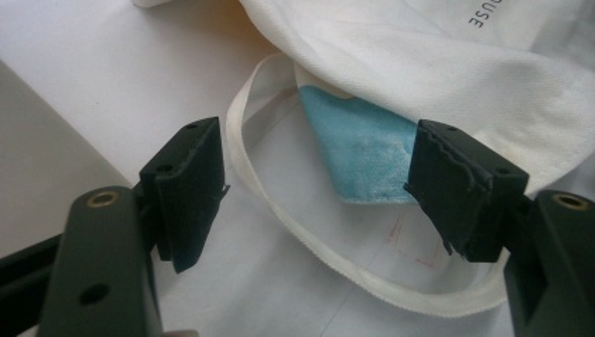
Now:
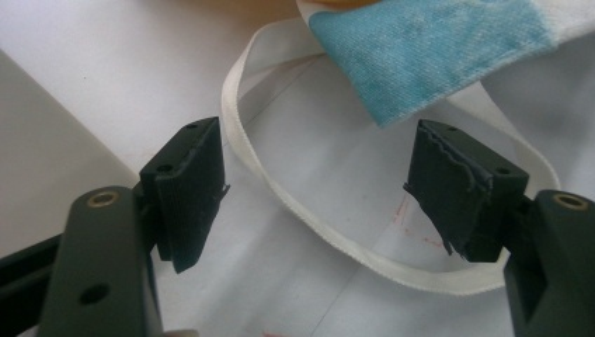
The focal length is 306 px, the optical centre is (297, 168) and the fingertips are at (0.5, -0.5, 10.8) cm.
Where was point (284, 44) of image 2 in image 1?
[284, 73]
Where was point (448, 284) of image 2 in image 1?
[437, 306]
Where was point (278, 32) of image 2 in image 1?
[279, 64]
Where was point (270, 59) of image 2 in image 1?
[272, 87]
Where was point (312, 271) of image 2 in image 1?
[310, 291]
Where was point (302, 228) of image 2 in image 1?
[301, 249]
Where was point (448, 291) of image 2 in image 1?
[437, 313]
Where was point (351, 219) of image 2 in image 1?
[347, 240]
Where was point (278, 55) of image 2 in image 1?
[279, 83]
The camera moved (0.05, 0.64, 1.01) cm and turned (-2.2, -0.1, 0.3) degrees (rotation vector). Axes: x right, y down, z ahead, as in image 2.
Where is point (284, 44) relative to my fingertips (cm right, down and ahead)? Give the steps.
Same point in image 1: (284, 73)
Lens distortion: small
With the camera's turn undone = (284, 73) rotated by (2.2, 0.1, -0.3) degrees = (284, 60)
Parallax in y = 60 - 44 = 16 px
Pixels from centre = 60 - 168 = -108 px
Depth = (focal length * move down - pixels from centre * move ahead) / parallax = (306 * 0.64 - (-108) * 1.01) / 16 = (195.84 - (-109.08)) / 16 = 304.92 / 16 = 19.1 cm
Right of the camera = (x - centre x) * depth / focal length = (284 - 297) * 19.1 / 306 = -0.8 cm
Down from the camera = (y - centre y) * depth / focal length = (44 - 168) * 19.1 / 306 = -7.7 cm
Offset = (right, down, depth) - fingertips = (-0.8, -7.7, 19.1) - (0.5, -0.5, 10.8) = (-1.3, -7.2, 8.3) cm
Between the fingers? no
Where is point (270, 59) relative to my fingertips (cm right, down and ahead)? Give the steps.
Same point in image 1: (272, 87)
Lens distortion: small
With the camera's turn undone = (272, 87) rotated by (2.2, 0.1, -0.3) degrees = (272, 74)
Parallax in y = 74 - 59 = 15 px
Pixels from centre = 74 - 168 = -94 px
Depth = (focal length * move down - pixels from centre * move ahead) / parallax = (306 * 0.64 - (-94) * 1.01) / 15 = (195.84 - (-94.94)) / 15 = 290.78 / 15 = 19.4 cm
Right of the camera = (x - centre x) * depth / focal length = (270 - 297) * 19.4 / 306 = -1.7 cm
Down from the camera = (y - centre y) * depth / focal length = (59 - 168) * 19.4 / 306 = -6.9 cm
Offset = (right, down, depth) - fingertips = (-1.7, -6.9, 19.4) - (0.5, -0.5, 10.8) = (-2.2, -6.4, 8.6) cm
Between the fingers? no
